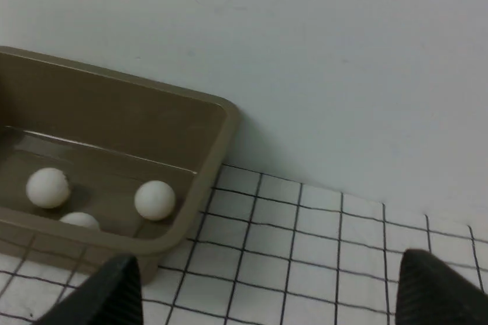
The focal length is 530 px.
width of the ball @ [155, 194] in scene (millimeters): 39
